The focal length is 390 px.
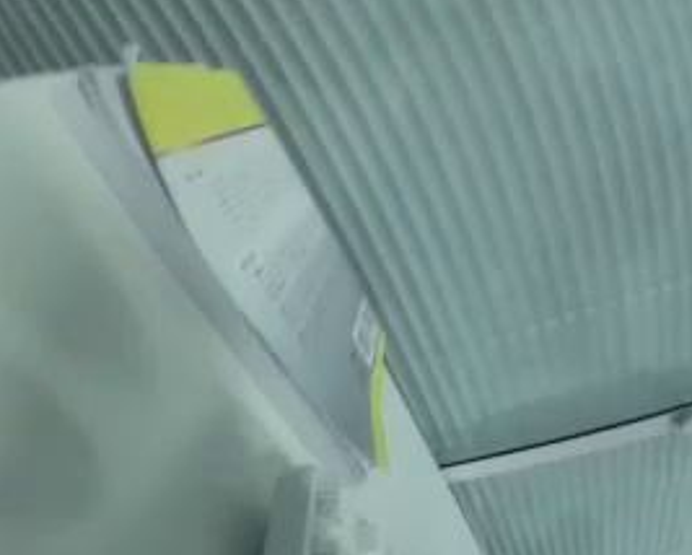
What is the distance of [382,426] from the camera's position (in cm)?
26.5

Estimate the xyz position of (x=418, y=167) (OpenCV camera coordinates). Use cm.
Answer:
(6.2, -9.7, 35.0)

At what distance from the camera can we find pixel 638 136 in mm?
304

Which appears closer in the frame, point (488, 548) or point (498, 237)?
point (498, 237)

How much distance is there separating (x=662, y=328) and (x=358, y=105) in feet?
1.24

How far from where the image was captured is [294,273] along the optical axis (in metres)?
0.25

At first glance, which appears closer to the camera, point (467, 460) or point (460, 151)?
point (460, 151)

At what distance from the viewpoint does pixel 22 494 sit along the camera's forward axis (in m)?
0.08

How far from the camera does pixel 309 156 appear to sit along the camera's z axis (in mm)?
358

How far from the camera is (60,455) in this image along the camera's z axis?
0.10m

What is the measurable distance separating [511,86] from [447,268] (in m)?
0.17

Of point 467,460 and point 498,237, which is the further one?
point 467,460

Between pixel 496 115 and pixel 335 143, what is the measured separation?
5.32 inches

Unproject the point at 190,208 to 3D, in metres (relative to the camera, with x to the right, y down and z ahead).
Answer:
(-0.072, -0.034, 0.181)

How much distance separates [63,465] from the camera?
0.10 metres

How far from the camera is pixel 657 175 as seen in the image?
0.31m

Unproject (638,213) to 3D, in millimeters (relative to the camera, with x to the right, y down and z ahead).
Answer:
(269, -73, 330)

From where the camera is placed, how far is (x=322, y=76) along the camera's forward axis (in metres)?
0.33

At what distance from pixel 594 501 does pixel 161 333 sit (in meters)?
0.62

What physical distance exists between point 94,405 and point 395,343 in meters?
0.34

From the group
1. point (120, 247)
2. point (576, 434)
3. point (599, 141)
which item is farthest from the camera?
point (576, 434)

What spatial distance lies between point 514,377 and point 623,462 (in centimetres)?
22.9

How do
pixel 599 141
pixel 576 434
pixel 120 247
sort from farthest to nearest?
pixel 576 434
pixel 599 141
pixel 120 247
